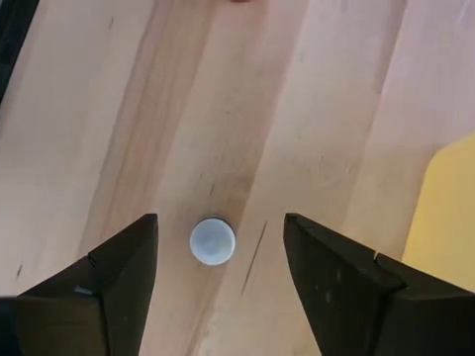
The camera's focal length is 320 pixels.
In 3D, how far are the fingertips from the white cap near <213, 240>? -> ~15mm
